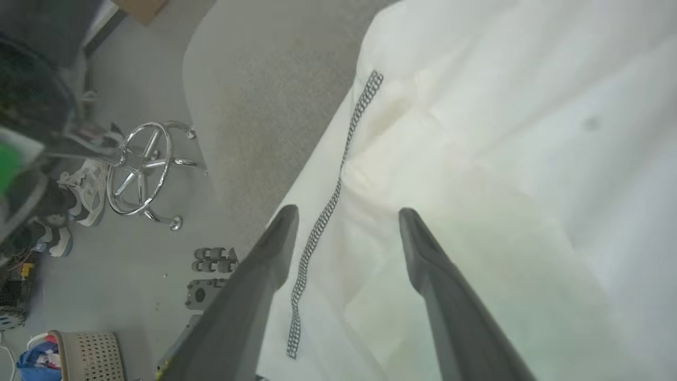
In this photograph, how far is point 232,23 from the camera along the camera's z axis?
0.30 meters

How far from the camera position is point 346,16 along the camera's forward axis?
0.22 m

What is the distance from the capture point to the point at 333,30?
0.22m

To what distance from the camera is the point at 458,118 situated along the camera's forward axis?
156 millimetres

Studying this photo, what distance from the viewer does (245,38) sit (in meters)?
0.28

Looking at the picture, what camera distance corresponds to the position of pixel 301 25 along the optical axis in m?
0.24

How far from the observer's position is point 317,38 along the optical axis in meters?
0.23

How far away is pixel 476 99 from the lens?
0.15 meters
